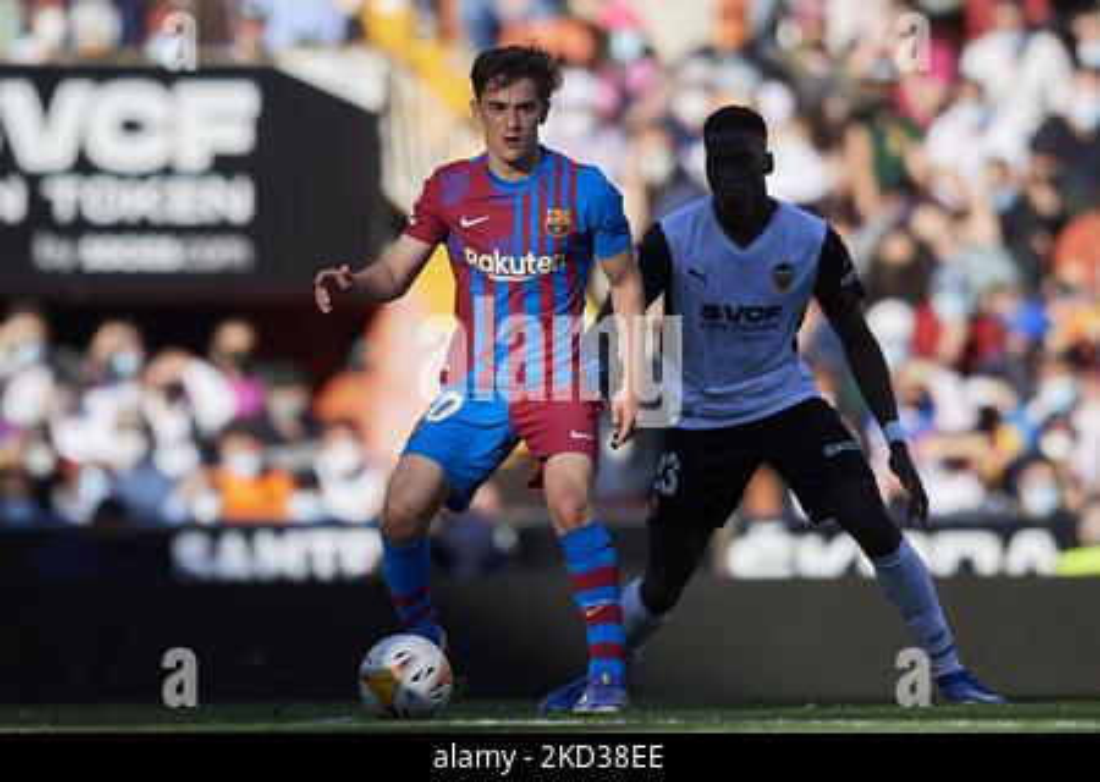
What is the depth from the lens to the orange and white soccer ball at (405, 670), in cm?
1025.0
